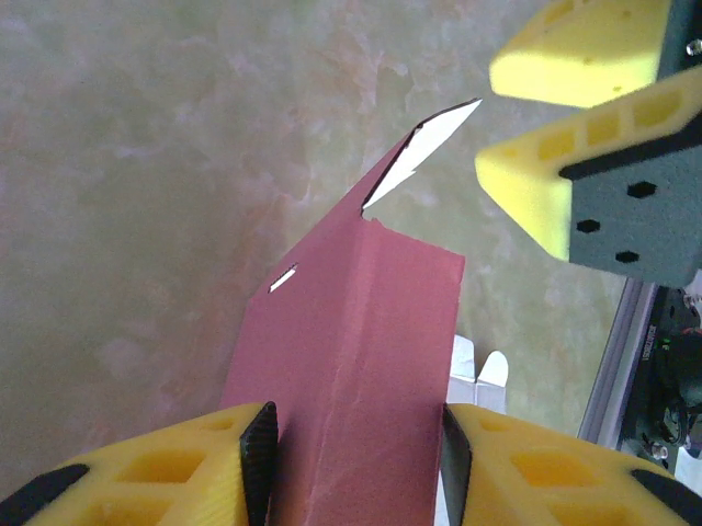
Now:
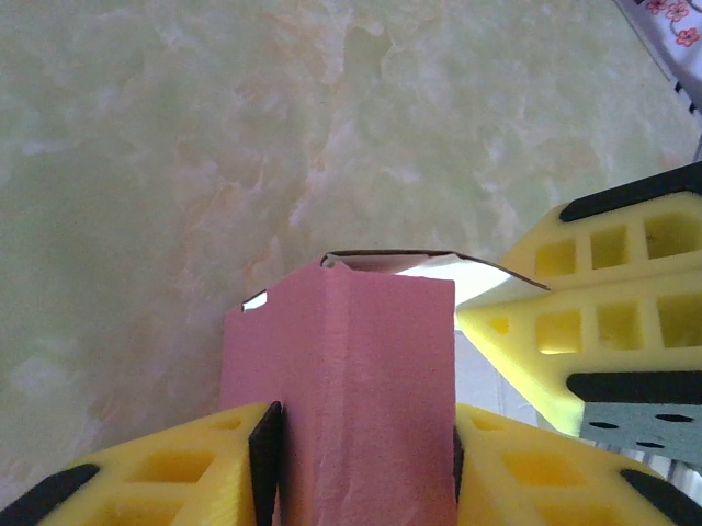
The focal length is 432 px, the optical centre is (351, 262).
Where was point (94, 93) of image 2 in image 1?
[174, 108]
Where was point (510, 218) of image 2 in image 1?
[507, 241]
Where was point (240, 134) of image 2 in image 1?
[292, 152]
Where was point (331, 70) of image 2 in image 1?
[366, 103]
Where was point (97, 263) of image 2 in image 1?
[172, 257]
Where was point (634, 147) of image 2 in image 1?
hidden
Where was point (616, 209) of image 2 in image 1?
moved
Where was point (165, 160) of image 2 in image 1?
[230, 170]
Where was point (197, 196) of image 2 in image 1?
[256, 204]
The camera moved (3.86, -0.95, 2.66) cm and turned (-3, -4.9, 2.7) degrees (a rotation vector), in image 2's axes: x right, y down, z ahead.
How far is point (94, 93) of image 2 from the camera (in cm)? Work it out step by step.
Match in image 1: (174, 108)
Lens distortion: small
With the camera's turn undone = (174, 108) rotated by (3, 4.9, -2.7) degrees = (205, 95)
Shift in x = 205 - 94 = 111 px
Pixels from centre = 205 - 351 = -146 px
Depth = (focal length * move right - pixels from centre * move ahead) / shift = (432 * 3.86 - (-146) * 2.66) / 111 = (1667.52 - (-388.36)) / 111 = 2055.88 / 111 = 18.5 cm
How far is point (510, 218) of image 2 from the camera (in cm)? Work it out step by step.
Match in image 1: (507, 241)
Lens distortion: small
With the camera's turn undone = (507, 241) rotated by (3, 4.9, -2.7) degrees = (549, 209)
Shift in x = 549 - 510 = 39 px
Pixels from centre = 549 - 351 = 198 px
Depth = (focal length * move right - pixels from centre * move ahead) / shift = (432 * 3.86 - 198 * 2.66) / 39 = (1667.52 - 526.68) / 39 = 1140.84 / 39 = 29.3 cm
